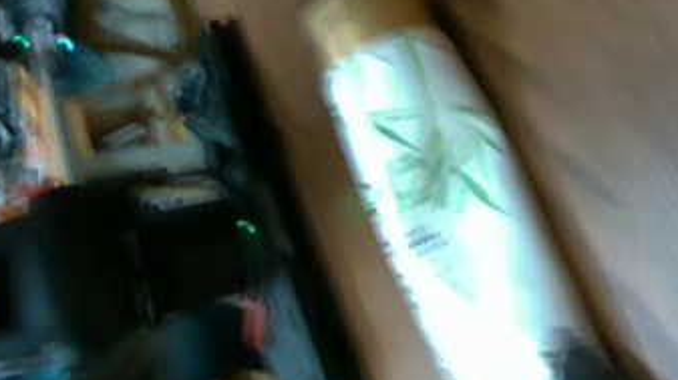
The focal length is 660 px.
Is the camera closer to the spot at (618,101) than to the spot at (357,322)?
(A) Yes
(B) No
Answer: A
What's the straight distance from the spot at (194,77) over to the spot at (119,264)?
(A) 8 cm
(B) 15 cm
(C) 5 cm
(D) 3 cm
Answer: B
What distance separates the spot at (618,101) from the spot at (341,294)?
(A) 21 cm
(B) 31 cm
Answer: A
